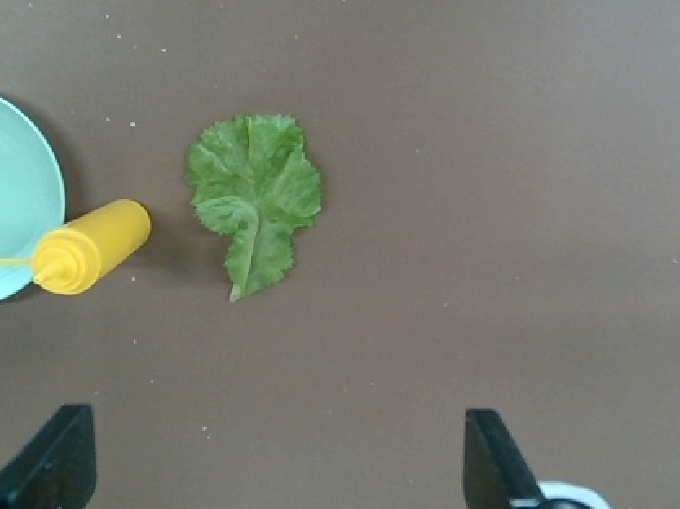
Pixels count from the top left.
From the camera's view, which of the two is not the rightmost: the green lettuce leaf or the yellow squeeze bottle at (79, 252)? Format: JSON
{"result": "the yellow squeeze bottle"}
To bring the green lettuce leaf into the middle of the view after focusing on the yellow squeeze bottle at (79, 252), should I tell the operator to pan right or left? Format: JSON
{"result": "right"}
